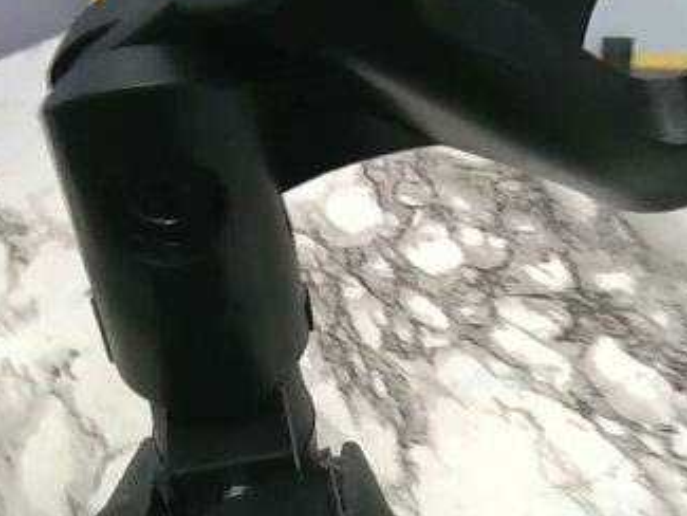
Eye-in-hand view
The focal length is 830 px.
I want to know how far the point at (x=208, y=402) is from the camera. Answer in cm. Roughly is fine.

11

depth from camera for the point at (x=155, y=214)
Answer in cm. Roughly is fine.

9

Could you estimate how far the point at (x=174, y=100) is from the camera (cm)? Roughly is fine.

8

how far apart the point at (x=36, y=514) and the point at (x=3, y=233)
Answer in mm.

153

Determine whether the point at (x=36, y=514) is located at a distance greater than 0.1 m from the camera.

Yes.

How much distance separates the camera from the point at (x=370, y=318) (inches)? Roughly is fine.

12

